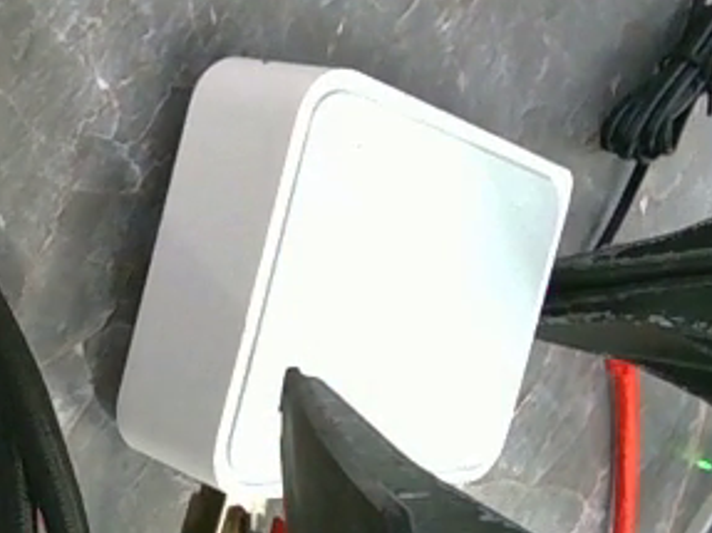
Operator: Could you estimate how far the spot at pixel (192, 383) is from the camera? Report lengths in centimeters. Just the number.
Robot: 16.6
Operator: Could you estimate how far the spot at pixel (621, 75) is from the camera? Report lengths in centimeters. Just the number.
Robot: 30.3
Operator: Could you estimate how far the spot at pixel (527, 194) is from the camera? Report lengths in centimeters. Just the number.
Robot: 22.8
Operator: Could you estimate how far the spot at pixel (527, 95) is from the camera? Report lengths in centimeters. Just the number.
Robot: 26.8
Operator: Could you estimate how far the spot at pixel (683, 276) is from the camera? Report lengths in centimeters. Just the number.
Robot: 24.8
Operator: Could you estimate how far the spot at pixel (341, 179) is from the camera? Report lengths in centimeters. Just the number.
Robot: 17.3
